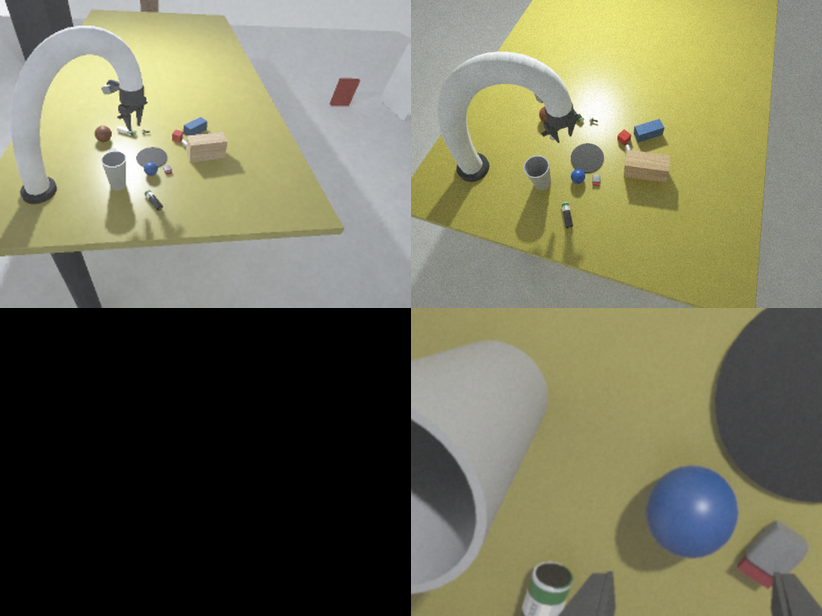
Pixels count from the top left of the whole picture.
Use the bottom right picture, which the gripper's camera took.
> How far left or right of the fingertips is the cup in inches? Number only. Positive means right.
-4.3
> How far left or right of the fingertips is the plug in inches? Number only. Positive means right.
1.6
> How far left or right of the fingertips is the battery in inches? Number only. Positive means right.
-3.1
> From the tips of the fingers, how far is it to the ball in inches? Number only.
4.7
> Approach-axis distance from fingertips to the plug, please. I need it in inches. Number only.
5.3
> Given the gripper's current pointing direction, how far ahead of the fingertips is the battery in inches? Number only.
5.1
> What is the projected distance from the fingertips to the cup along the approach direction in inches? Number only.
4.1
